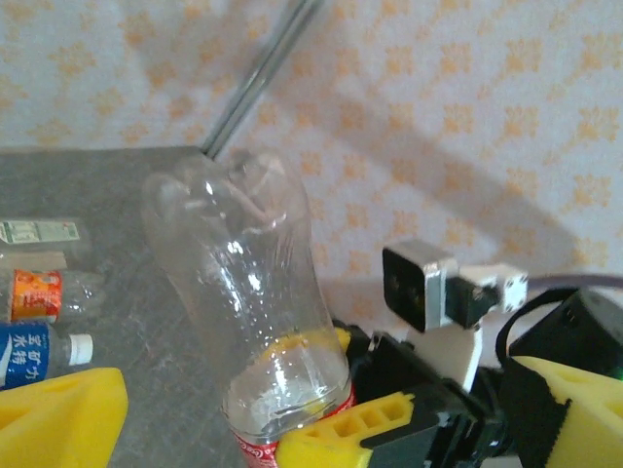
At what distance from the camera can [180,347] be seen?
0.513m

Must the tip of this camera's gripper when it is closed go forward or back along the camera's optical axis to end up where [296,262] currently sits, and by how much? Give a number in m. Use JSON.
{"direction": "forward", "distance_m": 0.066}

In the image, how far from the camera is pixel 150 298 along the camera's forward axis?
0.532m

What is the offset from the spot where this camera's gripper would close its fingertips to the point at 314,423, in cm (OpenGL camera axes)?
(0.2, -4.9, -7.6)

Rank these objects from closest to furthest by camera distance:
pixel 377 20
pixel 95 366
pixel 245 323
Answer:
pixel 245 323
pixel 95 366
pixel 377 20

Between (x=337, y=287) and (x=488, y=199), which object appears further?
(x=337, y=287)

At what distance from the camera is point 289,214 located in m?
0.152

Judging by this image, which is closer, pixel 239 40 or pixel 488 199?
pixel 488 199

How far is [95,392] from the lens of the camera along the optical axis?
0.279 ft

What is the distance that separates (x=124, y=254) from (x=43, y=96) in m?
0.237

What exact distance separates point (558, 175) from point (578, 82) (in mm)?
130

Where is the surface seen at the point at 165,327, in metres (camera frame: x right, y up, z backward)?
(-0.191, -0.125, -0.519)

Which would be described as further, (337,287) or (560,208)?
(337,287)

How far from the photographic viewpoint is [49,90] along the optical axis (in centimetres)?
50.8

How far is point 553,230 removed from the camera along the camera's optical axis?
23.21 inches

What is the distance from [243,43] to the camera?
27.28 inches

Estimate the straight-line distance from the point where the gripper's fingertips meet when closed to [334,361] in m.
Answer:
0.090

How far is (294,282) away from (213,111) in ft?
2.343

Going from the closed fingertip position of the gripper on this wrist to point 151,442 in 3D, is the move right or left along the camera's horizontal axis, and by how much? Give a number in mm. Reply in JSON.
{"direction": "left", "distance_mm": 173}

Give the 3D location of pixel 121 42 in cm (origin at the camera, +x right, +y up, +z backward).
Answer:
(-25.7, 26.6, -52.5)

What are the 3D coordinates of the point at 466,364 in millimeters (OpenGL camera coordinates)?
(87, -70, -207)

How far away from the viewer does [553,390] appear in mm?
72

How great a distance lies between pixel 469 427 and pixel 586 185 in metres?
0.526

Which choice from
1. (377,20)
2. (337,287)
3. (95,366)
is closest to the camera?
(95,366)

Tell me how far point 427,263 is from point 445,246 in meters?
0.510

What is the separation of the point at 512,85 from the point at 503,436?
0.532 metres

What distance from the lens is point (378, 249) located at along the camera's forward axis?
73.7 cm
